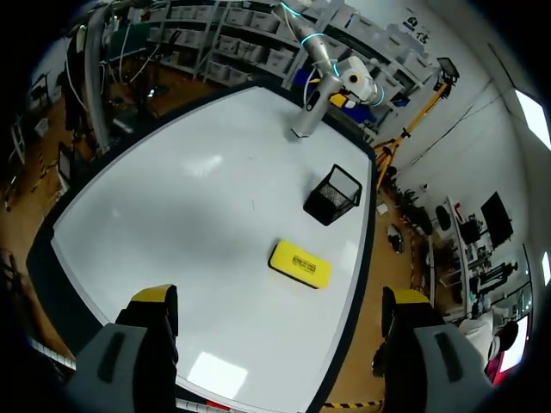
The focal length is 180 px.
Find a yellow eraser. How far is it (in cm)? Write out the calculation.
Pixel: (289, 260)
Endpoints: (294, 279), (308, 252)
Span in pixels = sqrt((308 - 294)^2 + (279 - 252)^2) = 30 px
True span ≈ 5.1 cm
Depth = focal length * true span / span in pixels = 180 * 5.1 / 30 = 30.6 cm
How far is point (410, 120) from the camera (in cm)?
168.9
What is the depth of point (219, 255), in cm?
27.4
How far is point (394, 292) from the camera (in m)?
0.07
